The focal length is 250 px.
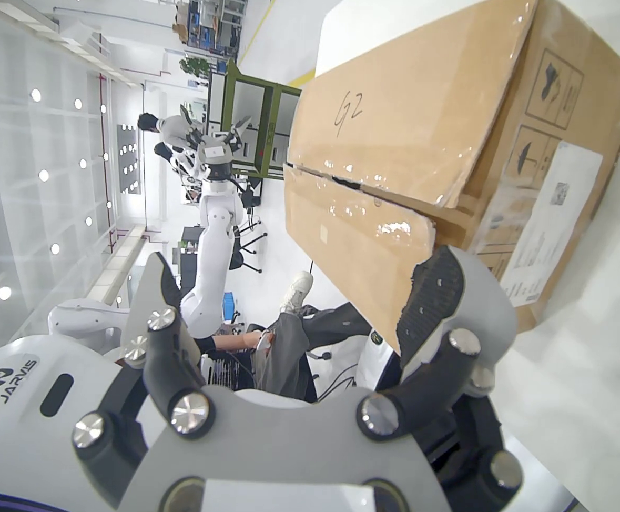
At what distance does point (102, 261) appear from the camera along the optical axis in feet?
16.783

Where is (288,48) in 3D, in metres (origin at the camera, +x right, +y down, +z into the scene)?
(-0.237, -2.260, 2.526)

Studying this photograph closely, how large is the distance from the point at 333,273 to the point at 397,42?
0.745 feet

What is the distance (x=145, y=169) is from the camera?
5245 millimetres

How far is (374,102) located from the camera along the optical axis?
0.702 ft

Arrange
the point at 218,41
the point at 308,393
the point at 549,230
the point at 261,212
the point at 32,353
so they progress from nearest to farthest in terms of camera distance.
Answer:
the point at 549,230 → the point at 32,353 → the point at 308,393 → the point at 261,212 → the point at 218,41

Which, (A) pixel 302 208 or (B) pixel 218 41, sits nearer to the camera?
(A) pixel 302 208

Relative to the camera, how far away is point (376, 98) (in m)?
0.211

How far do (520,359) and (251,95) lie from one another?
2105mm

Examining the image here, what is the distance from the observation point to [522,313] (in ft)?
0.746

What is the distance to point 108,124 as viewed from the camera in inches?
194.65

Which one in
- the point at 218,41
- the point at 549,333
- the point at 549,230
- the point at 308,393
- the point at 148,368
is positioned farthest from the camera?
the point at 218,41

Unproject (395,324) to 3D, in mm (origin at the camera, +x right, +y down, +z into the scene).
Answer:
(68, 56, 208)

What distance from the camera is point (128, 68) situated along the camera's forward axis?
4.699 m

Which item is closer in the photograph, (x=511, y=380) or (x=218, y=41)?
(x=511, y=380)

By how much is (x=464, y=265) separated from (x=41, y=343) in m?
0.590

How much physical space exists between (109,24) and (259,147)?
5.074 m

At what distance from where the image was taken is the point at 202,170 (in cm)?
55.7

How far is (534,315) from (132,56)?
7224 mm

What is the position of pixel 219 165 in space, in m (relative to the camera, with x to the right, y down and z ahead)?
(-0.208, -0.203, 0.546)

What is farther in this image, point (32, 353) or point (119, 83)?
point (119, 83)

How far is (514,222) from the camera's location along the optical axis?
16.1cm

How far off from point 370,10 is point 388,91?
1.482ft
